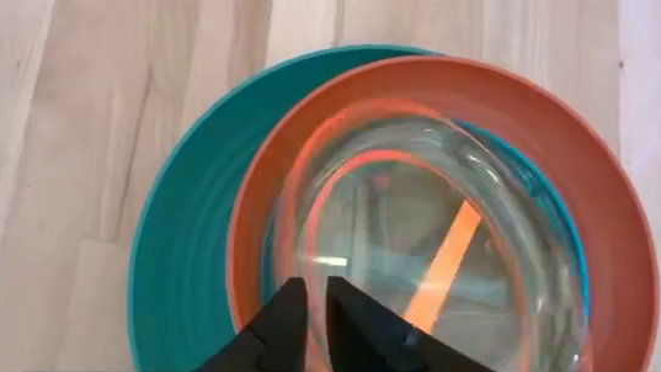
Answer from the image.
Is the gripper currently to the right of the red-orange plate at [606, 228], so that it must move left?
no
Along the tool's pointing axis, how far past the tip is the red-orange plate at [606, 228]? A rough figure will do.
approximately 8 centimeters
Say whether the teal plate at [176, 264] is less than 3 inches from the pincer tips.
no
